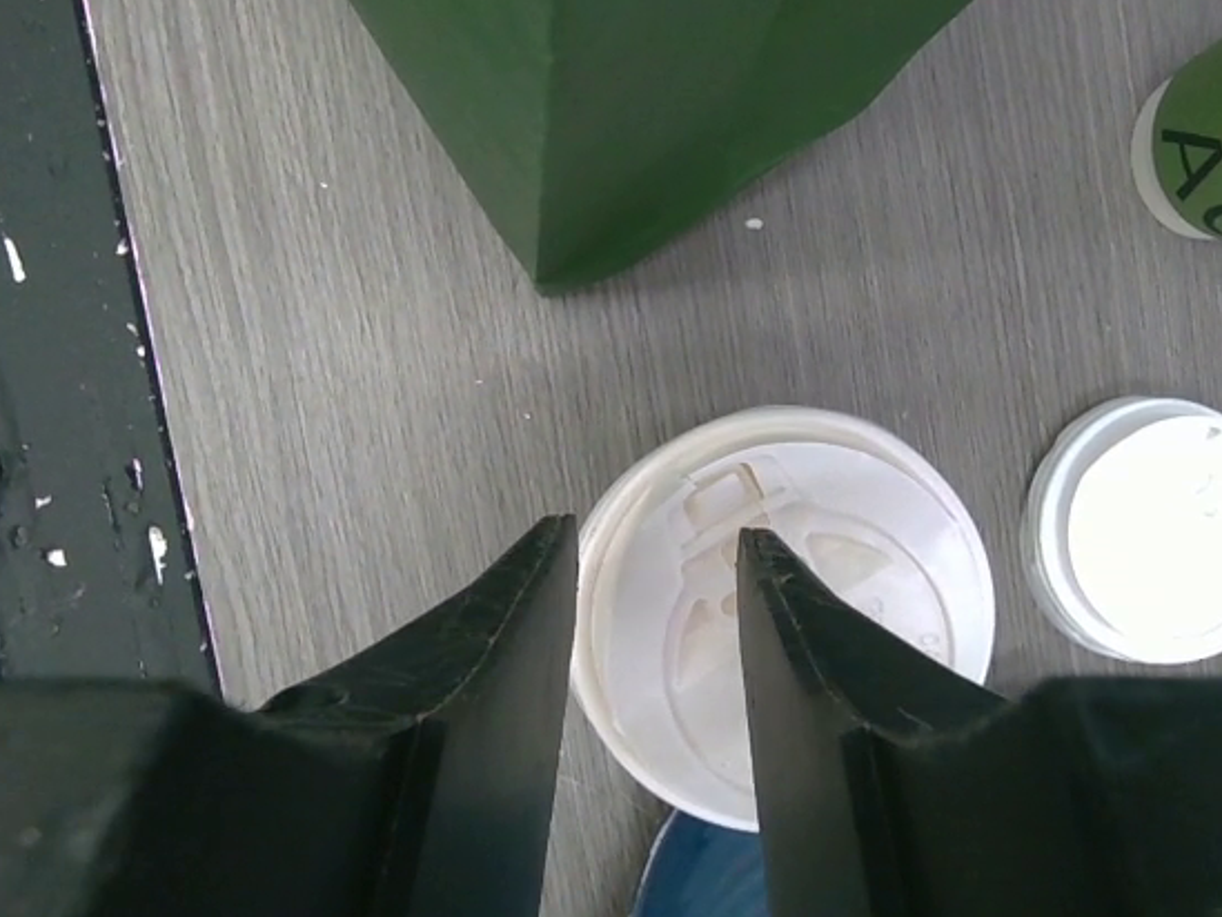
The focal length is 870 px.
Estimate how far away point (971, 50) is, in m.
0.294
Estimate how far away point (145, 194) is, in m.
0.258
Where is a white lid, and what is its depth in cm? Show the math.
Position in the image: (1167, 517)
Edges: (1166, 399), (1166, 662)
Apparent size = 662 - 399 = 263 px
Real size ≈ 8.8 cm
Distance = focal length × real size / apparent size = 870 × 8.8 / 263 = 29.1 cm
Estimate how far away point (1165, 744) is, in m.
0.033
